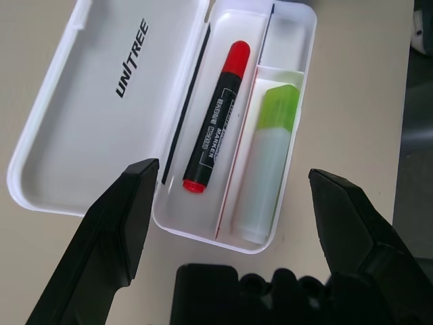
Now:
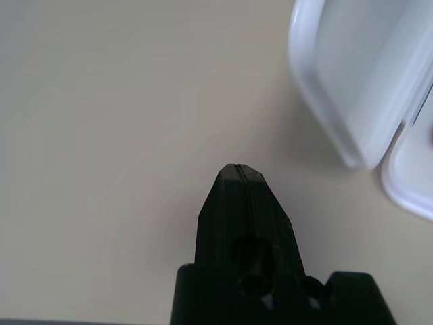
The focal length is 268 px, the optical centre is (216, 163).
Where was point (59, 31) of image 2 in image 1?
out of view
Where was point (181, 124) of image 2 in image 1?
[18, 208]
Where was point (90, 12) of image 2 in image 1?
out of view
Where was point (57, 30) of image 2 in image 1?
out of view
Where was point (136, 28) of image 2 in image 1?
out of view
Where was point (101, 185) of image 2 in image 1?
out of view
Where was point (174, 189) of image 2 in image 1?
[19, 266]
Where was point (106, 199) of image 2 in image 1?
out of view
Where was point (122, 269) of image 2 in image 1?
out of view
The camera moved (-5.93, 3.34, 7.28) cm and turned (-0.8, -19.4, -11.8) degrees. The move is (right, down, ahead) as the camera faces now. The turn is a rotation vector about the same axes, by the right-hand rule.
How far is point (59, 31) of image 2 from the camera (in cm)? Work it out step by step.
In image 1: out of view, so can't triangulate
Depth ≈ 28.5 cm
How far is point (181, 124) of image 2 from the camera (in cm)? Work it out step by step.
In image 1: (18, 208)
Lens distortion: small
With the camera's turn undone = (18, 208) rotated by (0.8, 19.4, 11.8) degrees = (130, 171)
Disparity in x = 130 − 181 = -51 px
Pixels from centre = 130 − 216 = -86 px
Depth = (focal length × move right − pixels from centre × move ahead) ÷ disparity = (268 × (-5.93) − (-86) × 7.28) ÷ (-51) = (-1589.24 − (-626.08)) ÷ (-51) = -963.16 ÷ (-51) = 18.9 cm
